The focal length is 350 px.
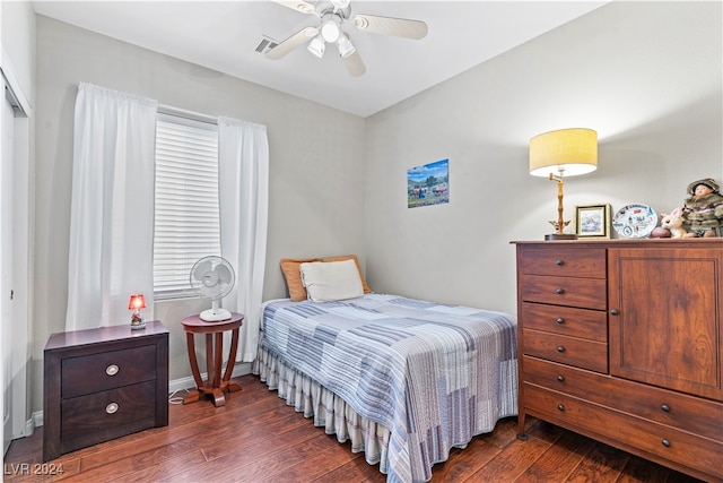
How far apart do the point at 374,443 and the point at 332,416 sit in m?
0.40

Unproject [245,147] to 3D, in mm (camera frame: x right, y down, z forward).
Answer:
(-1002, -811, 3008)

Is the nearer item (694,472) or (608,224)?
(694,472)

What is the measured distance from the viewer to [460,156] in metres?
2.99

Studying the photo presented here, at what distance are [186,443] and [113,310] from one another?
106cm

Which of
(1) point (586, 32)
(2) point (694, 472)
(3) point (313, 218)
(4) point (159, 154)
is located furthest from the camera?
(3) point (313, 218)

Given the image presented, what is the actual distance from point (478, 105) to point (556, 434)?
2.41 meters

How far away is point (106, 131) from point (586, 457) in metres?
3.56

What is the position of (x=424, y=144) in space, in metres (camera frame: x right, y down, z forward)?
(0.60, -0.92, 3.30)

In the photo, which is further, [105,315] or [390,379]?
[105,315]

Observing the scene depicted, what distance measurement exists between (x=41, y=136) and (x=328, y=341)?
2.26 metres

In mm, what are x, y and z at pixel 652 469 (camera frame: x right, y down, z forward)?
(1465, 1149, 1750)

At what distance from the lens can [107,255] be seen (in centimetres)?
238

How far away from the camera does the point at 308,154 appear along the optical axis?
138 inches

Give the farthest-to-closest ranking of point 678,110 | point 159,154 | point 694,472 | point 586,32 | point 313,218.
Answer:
point 313,218 > point 159,154 > point 586,32 > point 678,110 > point 694,472

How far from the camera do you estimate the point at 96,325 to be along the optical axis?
233cm

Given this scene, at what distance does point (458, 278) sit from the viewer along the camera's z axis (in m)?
2.98

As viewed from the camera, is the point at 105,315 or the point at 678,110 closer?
the point at 678,110

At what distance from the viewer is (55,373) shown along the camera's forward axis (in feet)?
6.14

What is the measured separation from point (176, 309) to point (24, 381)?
3.03 feet

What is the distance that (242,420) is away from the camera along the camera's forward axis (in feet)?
7.48

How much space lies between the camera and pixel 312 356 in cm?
228

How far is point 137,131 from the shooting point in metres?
2.50
